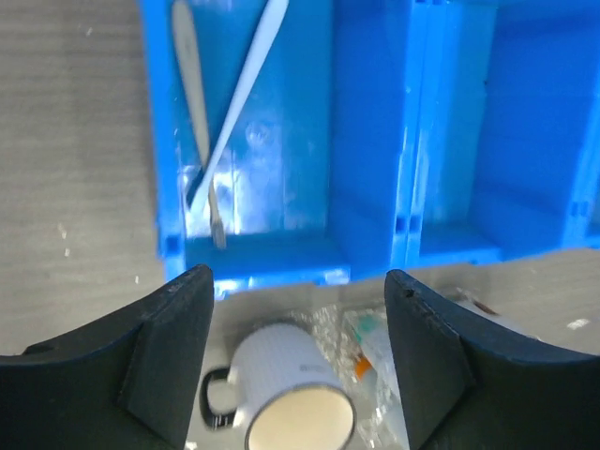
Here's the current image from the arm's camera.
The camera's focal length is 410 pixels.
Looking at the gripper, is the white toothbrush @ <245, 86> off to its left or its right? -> Left
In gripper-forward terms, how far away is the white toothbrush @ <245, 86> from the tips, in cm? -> 19.0 centimetres
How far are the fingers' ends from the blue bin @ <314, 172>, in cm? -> 21.1 centimetres
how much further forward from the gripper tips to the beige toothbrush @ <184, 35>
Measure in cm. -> 19.9 centimetres
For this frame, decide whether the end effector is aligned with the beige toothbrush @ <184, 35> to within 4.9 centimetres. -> No
